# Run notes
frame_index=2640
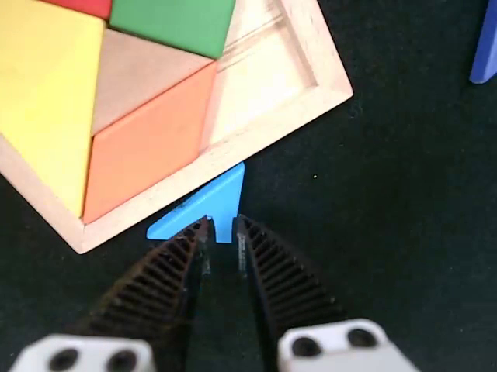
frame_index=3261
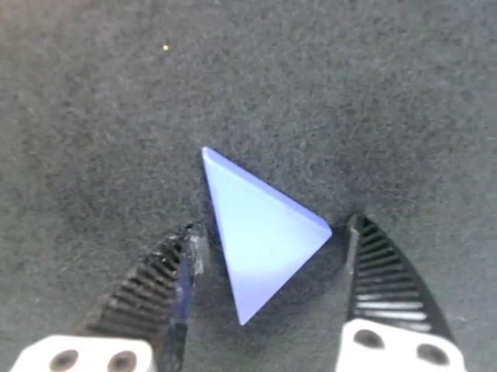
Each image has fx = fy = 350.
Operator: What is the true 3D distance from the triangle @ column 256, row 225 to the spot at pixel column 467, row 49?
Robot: about 8.5 centimetres
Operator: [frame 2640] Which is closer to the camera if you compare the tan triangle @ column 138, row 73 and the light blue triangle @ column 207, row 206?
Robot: the tan triangle
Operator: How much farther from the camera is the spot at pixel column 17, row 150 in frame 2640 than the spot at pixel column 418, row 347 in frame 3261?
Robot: 4.8 centimetres
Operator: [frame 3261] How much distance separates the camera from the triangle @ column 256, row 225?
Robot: about 12.2 centimetres
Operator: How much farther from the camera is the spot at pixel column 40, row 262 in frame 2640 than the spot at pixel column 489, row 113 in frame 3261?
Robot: 2.8 centimetres
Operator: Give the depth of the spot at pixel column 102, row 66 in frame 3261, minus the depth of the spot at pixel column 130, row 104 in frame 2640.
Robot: -2.1 centimetres
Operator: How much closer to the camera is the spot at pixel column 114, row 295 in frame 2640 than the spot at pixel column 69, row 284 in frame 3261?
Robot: 4.5 centimetres
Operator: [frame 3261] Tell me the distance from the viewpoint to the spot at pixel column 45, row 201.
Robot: about 11.8 centimetres
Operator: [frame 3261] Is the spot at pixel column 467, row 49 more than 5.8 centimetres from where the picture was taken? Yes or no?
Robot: yes
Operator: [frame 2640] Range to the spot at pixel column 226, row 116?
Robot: about 13.3 centimetres
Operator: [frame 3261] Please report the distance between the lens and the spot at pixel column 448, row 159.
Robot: about 12.3 centimetres
